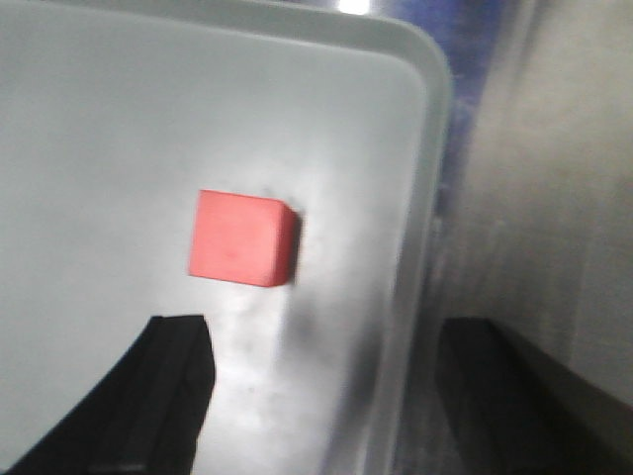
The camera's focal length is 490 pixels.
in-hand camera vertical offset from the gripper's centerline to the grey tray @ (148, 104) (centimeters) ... up by 3.7
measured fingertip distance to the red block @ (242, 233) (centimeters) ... 8.9
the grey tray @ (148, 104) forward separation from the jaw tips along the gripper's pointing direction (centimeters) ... 15.5
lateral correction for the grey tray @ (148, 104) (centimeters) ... left by 8.4
